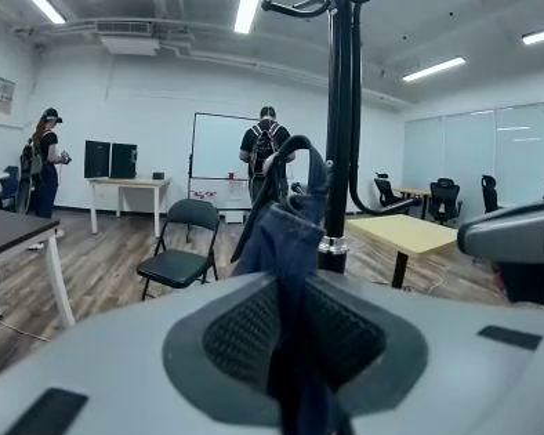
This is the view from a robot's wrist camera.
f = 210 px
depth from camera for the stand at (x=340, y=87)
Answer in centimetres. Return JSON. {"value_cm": 23.5}
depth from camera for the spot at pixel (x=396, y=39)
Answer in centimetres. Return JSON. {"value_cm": 244.8}
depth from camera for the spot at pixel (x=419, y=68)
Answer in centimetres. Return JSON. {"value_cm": 301.7}
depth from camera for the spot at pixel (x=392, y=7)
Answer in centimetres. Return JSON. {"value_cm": 172.4}
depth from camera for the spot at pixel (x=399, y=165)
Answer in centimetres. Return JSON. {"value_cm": 420.1}
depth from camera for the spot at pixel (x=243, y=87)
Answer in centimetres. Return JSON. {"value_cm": 308.9}
